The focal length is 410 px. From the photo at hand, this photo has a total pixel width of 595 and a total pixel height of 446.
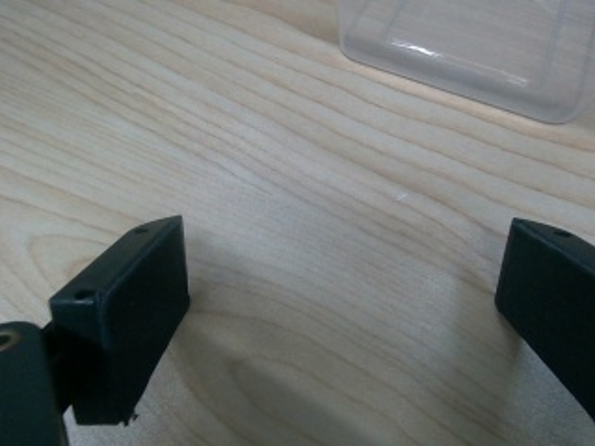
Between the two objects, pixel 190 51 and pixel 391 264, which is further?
pixel 190 51

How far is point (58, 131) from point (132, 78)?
0.107 feet

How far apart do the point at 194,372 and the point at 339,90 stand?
4.13 inches

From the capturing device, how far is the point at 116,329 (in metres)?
0.07

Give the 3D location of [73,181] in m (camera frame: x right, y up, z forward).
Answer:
(-0.075, 0.014, 0.135)

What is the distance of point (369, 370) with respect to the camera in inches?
4.21

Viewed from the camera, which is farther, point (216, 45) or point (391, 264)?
point (216, 45)

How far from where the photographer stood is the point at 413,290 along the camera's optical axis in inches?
4.57

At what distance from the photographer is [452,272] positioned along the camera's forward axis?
0.386ft

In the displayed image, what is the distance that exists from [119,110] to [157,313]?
0.312 ft

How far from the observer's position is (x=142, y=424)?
0.10m

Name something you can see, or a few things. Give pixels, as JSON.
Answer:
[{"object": "clear plastic container", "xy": [476, 47]}]

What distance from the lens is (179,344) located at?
112 mm

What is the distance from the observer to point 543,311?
8.0 cm

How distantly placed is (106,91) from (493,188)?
14.0 cm

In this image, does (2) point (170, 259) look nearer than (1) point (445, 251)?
Yes

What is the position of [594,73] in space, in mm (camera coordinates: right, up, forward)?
(104, 52, 139)

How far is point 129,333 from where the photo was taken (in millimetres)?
70
